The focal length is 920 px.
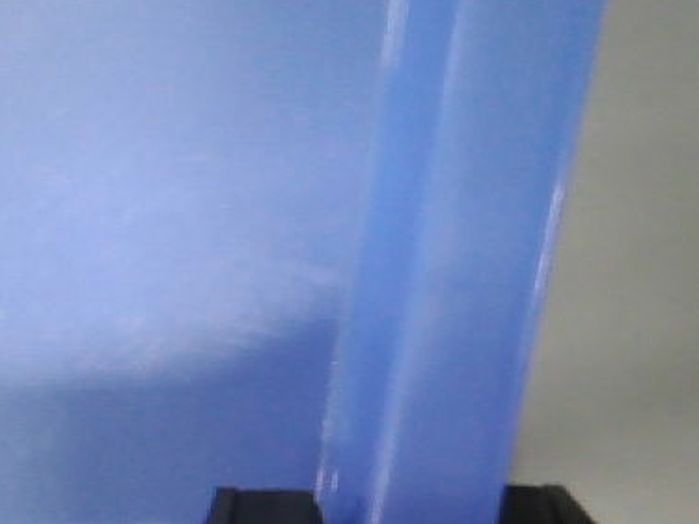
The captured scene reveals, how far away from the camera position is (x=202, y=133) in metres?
0.151

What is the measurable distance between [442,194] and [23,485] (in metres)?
0.098

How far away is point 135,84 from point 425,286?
79 millimetres

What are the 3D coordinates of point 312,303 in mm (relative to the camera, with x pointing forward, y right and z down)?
(156, -6, 7)

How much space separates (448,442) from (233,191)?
0.074 metres

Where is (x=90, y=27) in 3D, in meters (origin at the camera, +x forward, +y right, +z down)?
(0.150, -0.041, -0.037)

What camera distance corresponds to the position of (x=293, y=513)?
99 mm

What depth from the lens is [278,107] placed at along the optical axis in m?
0.152

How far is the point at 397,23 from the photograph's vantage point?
0.148 m

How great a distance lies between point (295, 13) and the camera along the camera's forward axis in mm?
150

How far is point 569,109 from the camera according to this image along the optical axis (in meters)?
0.089

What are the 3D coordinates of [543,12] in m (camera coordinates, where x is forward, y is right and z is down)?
(0.087, 0.018, -0.023)

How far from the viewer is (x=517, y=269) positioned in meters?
0.090

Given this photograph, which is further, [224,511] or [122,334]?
[122,334]

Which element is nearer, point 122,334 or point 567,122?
point 567,122

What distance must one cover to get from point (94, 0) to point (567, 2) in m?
0.088

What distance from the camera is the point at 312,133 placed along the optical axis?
152 millimetres

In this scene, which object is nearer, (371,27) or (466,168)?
(466,168)

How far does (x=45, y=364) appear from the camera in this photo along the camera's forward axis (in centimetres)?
15.1

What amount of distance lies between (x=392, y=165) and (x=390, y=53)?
1.8cm
